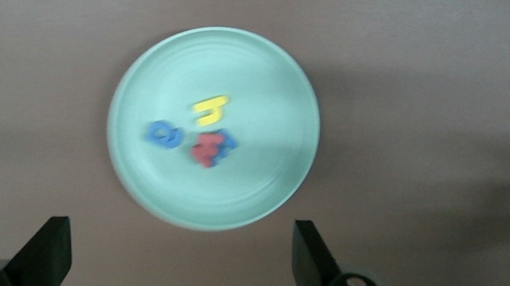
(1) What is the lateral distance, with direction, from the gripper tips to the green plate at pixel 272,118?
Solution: Right: 8 centimetres
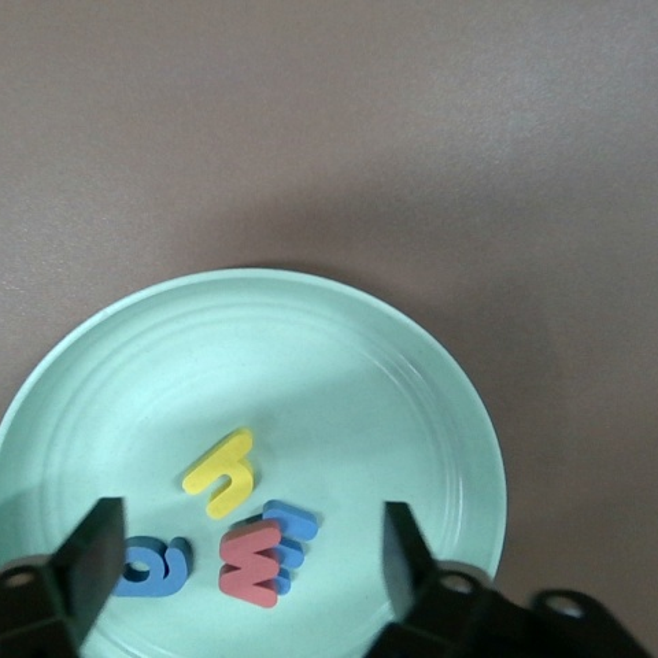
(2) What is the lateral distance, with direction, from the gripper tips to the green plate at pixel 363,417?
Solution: Right: 4 centimetres
